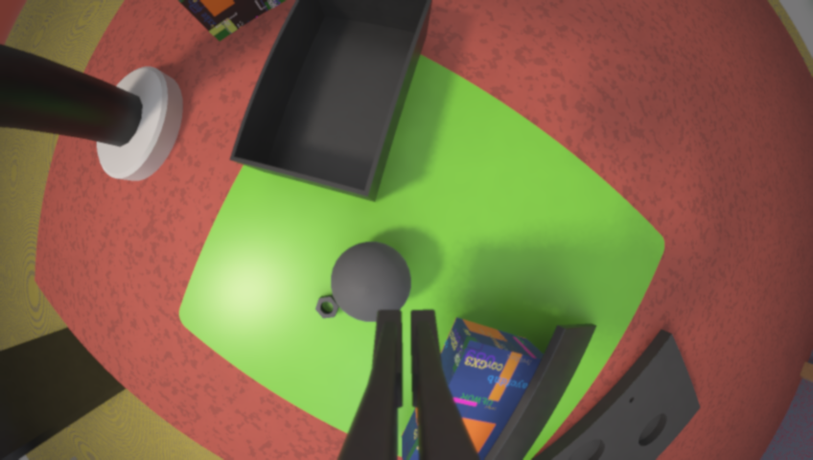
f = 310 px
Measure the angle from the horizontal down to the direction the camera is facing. 88 degrees
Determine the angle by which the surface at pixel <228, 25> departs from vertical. 0 degrees
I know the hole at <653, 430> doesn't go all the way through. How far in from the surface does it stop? 0.4 inches
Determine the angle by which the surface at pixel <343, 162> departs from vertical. 90 degrees
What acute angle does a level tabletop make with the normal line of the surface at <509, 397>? 90 degrees
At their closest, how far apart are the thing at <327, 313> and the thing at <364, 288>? 0.4 inches
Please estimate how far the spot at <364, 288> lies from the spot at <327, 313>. 2.1 inches
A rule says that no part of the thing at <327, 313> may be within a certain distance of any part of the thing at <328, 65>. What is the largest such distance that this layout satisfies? 2.4 inches
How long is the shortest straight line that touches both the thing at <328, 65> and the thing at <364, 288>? 0.9 inches
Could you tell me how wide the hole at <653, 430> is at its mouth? 1.5 inches
